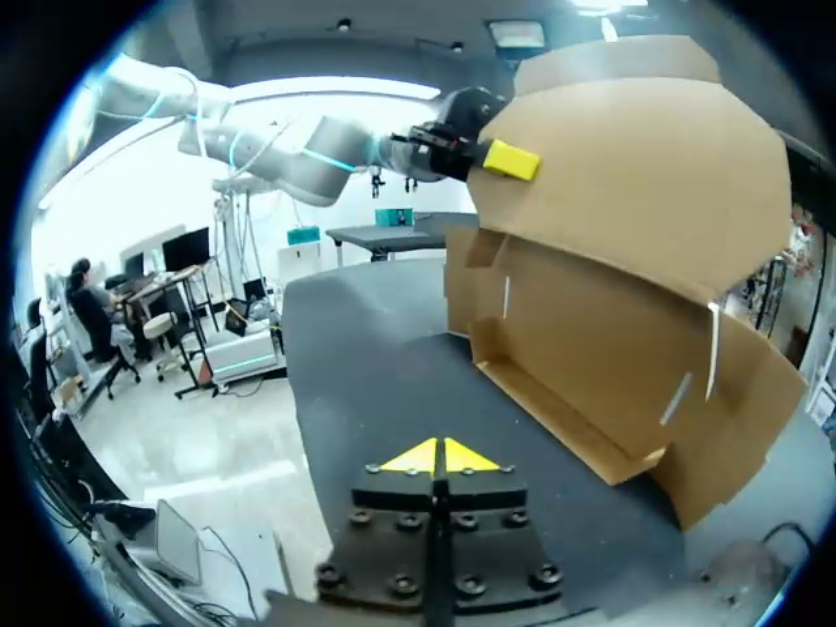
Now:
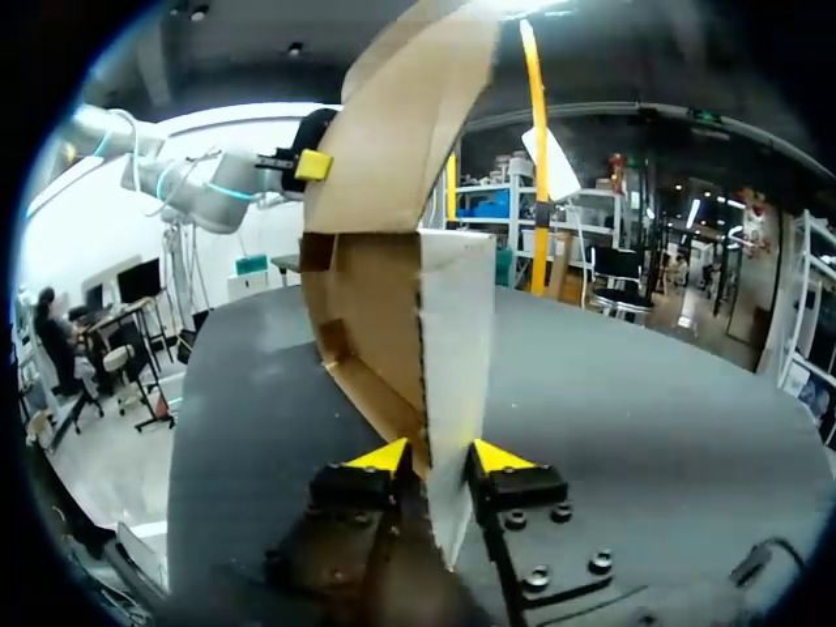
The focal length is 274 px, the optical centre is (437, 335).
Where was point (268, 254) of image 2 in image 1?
[322, 225]
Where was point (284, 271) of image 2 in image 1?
[339, 243]
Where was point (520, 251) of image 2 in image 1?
hidden
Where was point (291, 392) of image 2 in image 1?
[449, 392]
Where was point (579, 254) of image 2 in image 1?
hidden
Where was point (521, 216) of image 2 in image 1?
hidden
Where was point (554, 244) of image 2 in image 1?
hidden
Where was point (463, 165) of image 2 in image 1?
hidden
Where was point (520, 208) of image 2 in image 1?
hidden
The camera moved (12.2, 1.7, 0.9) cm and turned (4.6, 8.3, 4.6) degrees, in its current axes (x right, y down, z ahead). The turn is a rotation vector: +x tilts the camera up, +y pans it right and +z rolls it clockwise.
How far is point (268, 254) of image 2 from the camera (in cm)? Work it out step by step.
Match in image 1: (322, 225)
Lens distortion: too large to triangulate
Estimated depth: about 243.0 cm
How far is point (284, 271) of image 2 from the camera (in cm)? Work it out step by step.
Match in image 1: (339, 243)
Lens distortion: too large to triangulate
Estimated depth: about 199.9 cm
